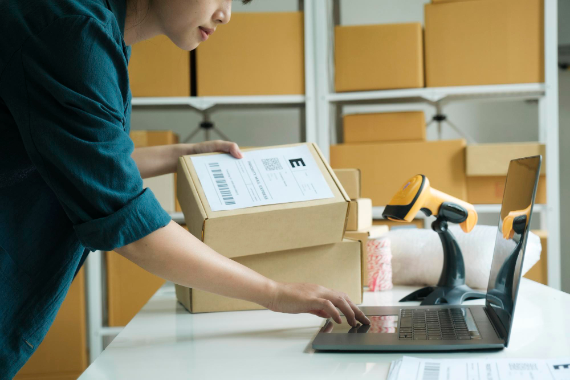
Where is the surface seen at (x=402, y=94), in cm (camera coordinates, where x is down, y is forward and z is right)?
(-37, 188, 46)

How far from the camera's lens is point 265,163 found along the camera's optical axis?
0.90 m

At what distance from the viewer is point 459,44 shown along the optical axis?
5.97 feet

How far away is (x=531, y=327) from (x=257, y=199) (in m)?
0.47

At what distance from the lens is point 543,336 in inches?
26.5

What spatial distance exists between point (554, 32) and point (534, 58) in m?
0.11

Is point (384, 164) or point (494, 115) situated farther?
point (494, 115)

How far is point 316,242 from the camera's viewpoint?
2.89ft

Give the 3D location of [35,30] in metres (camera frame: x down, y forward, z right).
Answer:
(-0.17, 0.52, -0.27)

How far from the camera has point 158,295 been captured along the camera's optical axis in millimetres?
1087

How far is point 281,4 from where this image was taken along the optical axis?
96.3 inches

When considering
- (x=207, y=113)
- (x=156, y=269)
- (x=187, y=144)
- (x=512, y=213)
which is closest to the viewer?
(x=156, y=269)

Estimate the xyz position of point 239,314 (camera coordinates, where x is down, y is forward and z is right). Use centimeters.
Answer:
(23, 87, -8)

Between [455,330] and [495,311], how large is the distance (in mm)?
94

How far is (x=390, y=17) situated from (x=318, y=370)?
2.20m

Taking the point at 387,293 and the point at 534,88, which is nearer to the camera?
the point at 387,293

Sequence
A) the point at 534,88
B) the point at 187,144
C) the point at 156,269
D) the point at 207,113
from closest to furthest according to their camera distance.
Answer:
the point at 156,269, the point at 187,144, the point at 534,88, the point at 207,113

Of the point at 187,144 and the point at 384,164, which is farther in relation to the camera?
the point at 384,164

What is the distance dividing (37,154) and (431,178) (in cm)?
154

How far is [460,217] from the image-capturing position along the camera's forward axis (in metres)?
0.91

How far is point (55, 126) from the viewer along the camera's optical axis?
0.51 m

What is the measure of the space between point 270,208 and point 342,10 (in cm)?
192

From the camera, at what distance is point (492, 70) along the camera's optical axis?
181 cm
